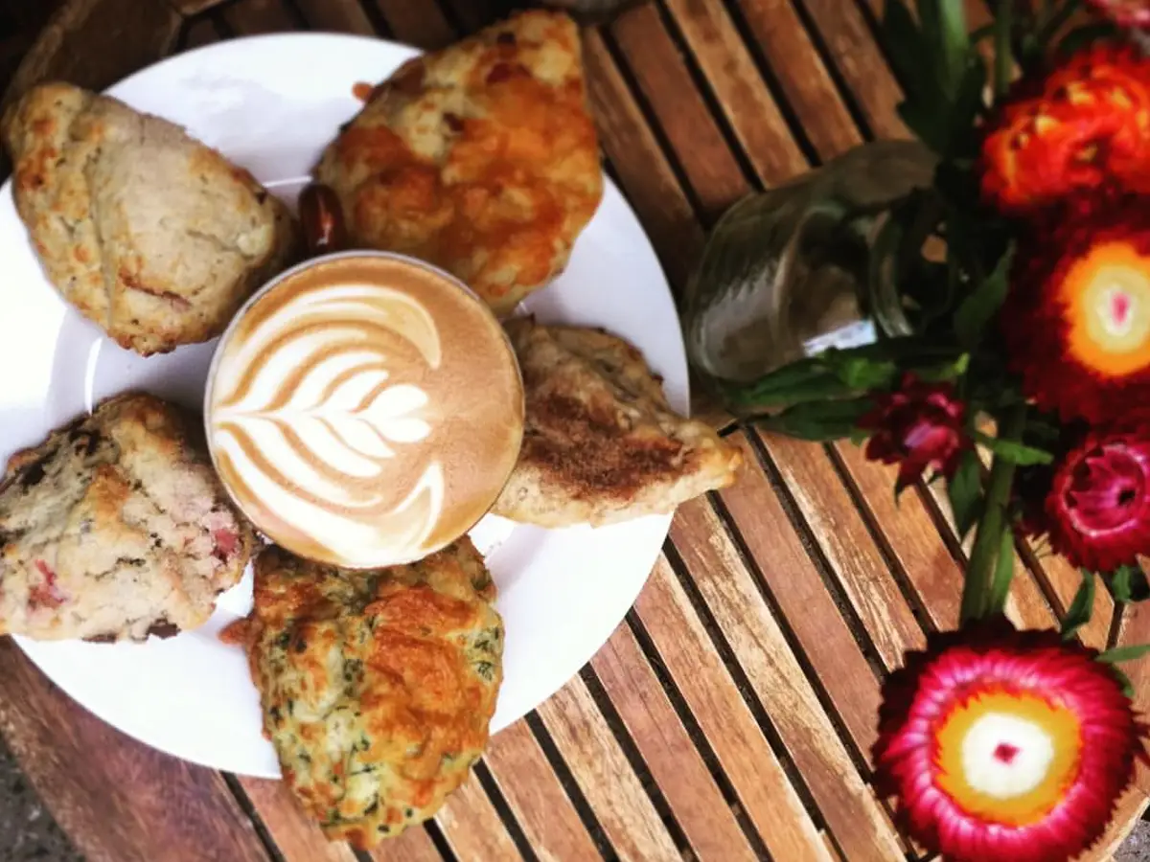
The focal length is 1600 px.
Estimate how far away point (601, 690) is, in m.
0.56
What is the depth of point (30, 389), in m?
0.50
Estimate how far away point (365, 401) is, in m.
0.47
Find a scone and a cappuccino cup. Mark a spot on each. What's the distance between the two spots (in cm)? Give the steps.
Scone: at (374, 683), depth ≈ 49.5 cm
Cappuccino cup: at (364, 409), depth ≈ 47.3 cm
Offset across the image ≈ 8.4 cm
Depth offset = 49.5 − 47.3 = 2.2 cm
Total distance = √(offset across the image² + depth offset²) = √(8.4² + 2.2²) = 8.7 cm
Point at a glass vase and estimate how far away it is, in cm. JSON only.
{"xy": [800, 269], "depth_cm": 46.7}
